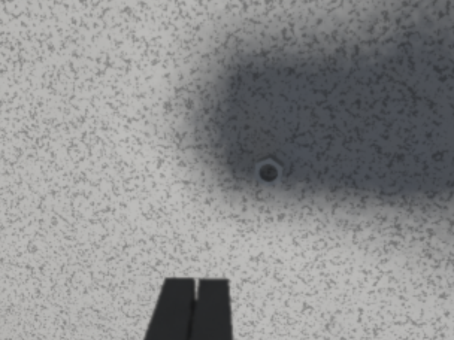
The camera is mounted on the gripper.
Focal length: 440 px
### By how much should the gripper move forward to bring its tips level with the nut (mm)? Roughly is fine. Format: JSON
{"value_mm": 96}

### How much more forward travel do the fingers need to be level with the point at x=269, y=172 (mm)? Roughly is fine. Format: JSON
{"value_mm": 98}

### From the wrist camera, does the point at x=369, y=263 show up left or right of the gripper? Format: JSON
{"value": "right"}

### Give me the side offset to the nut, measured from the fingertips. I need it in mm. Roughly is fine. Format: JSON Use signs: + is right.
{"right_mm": 24}

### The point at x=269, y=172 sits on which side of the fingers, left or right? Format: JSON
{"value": "right"}

